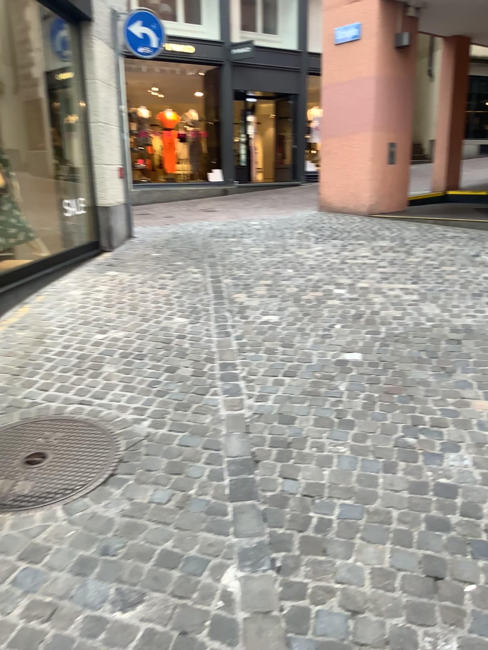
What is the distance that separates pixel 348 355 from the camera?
3412 millimetres

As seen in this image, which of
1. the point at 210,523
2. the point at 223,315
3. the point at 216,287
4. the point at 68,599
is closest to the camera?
the point at 68,599

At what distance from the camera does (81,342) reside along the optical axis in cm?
366

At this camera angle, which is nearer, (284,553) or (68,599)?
(68,599)

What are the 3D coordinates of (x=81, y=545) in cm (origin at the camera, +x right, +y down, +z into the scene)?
(-58, 82, 194)

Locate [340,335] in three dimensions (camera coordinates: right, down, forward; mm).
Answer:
(675, 120, 3730)

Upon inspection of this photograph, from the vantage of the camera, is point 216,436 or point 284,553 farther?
point 216,436

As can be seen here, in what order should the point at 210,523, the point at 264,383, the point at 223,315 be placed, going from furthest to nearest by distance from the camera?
1. the point at 223,315
2. the point at 264,383
3. the point at 210,523

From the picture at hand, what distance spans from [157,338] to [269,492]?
1791 millimetres

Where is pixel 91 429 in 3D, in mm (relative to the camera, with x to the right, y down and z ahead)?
(-756, 556, 2695)

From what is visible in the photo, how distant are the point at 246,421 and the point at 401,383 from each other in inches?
36.7

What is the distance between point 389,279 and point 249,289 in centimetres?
125

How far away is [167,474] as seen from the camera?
2342 millimetres

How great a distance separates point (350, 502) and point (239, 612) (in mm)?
650

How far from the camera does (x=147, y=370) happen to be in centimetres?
329

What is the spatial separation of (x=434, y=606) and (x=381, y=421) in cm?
108

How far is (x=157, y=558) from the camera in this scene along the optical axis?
189cm

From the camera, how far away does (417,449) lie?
7.97 feet

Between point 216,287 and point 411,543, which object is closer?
point 411,543

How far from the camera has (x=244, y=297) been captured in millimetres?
4598

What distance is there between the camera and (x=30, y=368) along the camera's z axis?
10.9 ft

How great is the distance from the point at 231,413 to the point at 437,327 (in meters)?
1.76

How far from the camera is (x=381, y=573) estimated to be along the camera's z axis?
70.6 inches
